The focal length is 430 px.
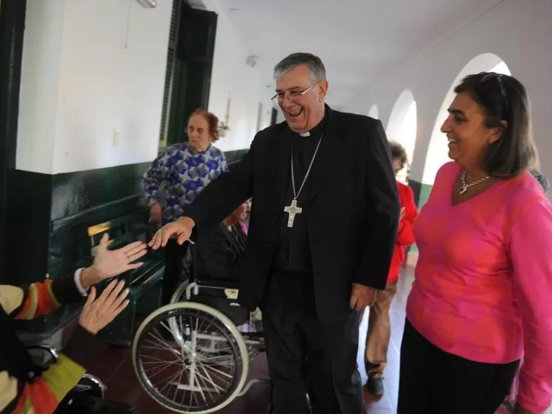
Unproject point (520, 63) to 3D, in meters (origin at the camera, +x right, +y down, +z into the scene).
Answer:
(2.04, -1.20, 3.62)

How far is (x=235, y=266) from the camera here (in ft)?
7.31

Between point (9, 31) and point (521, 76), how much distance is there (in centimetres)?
362

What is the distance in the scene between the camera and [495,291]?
1199mm

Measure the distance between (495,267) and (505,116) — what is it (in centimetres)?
41

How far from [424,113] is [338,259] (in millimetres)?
5143

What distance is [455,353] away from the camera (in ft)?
4.10

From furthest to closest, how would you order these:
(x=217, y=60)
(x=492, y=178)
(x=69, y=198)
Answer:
(x=217, y=60), (x=69, y=198), (x=492, y=178)

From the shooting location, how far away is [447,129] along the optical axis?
130 cm

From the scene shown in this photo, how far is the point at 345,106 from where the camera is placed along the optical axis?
1613 cm

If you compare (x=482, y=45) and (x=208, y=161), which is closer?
(x=208, y=161)

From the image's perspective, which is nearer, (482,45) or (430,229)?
(430,229)

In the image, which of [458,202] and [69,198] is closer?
[458,202]

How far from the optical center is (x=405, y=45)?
6.16 meters

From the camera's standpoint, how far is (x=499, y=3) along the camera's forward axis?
4046 millimetres

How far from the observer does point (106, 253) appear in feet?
4.63

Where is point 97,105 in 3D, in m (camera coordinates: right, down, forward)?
(-1.06, -0.60, 2.59)

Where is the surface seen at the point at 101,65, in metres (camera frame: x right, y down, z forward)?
(-1.02, -0.83, 2.55)

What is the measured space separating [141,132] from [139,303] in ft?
4.22

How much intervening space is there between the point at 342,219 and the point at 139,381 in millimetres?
1554

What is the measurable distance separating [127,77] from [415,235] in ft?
7.51

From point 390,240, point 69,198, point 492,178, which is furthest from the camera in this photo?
point 69,198

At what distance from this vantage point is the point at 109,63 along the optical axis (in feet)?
8.65
